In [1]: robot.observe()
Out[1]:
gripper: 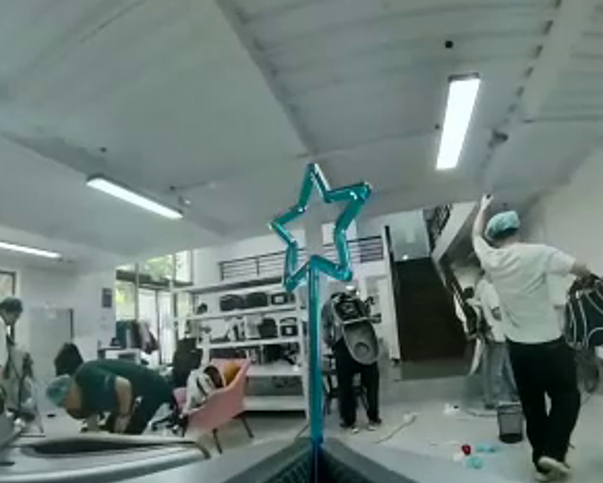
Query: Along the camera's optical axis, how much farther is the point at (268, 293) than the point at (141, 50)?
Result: 2.39 meters.
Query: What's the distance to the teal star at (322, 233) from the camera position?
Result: 4.61 meters.
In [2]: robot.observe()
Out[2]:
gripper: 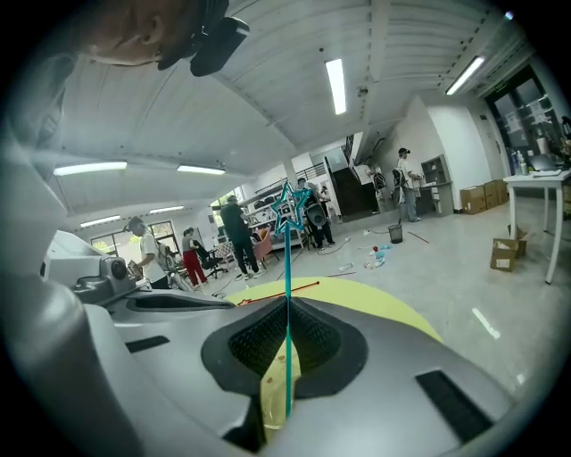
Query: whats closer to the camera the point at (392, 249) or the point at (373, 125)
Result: The point at (392, 249).
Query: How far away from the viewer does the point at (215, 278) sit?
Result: 3.47 meters.
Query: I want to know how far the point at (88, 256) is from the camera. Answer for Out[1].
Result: 5.22 meters.
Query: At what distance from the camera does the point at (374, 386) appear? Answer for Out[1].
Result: 3.05 meters.
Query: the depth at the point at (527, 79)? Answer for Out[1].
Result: 2.22 meters.
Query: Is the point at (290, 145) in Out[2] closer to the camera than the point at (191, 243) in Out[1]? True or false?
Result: True.
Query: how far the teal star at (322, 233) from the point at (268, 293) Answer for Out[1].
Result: 1.19 meters.
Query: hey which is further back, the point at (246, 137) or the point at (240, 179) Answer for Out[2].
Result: The point at (240, 179).
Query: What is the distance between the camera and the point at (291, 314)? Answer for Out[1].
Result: 4.14 meters.
